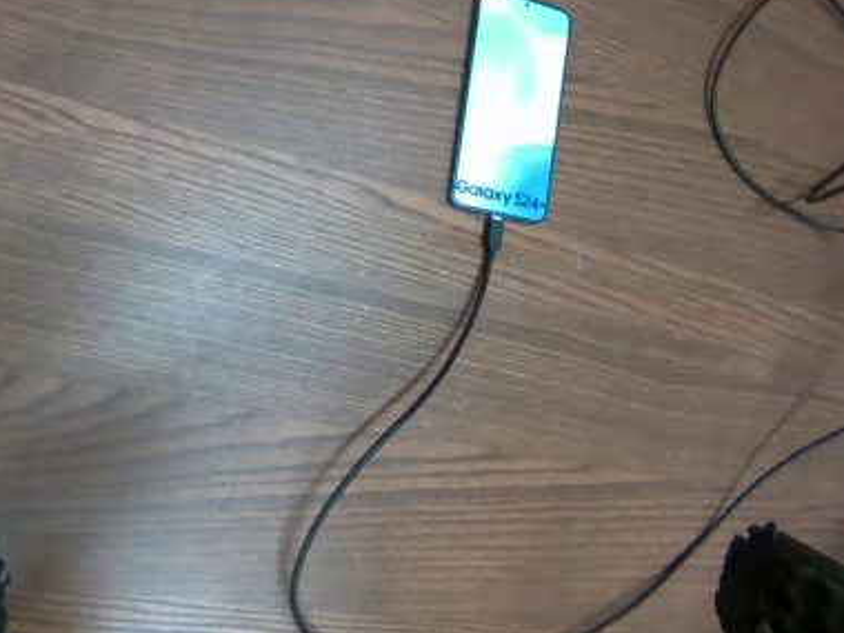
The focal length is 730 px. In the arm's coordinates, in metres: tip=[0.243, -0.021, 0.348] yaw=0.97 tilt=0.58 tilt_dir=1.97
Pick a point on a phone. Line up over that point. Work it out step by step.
Phone: at (503, 178)
Spot straight below the gripper: (143, 381)
Offset right in the picture ≈ 0.235 m
Offset up in the picture ≈ 0.139 m
Picture right, in the arm's axes = (cos(yaw), sin(yaw)) = (cos(0.97), sin(0.97)) = (0.565, 0.825)
Picture up, in the arm's axes = (-sin(yaw), cos(yaw)) = (-0.825, 0.565)
Move = offset right * picture right + offset up * picture up = 0.235 * (0.565, 0.825) + 0.139 * (-0.825, 0.565) = (0.018, 0.272) m
New position = tip + move = (0.243, -0.021) + (0.018, 0.272) = (0.261, 0.251) m
Distance to move = sqrt(0.018^2 + 0.272^2) = 0.273 m
Lined up already (within 0.02 m)? 0.273 >= 0.02, so no
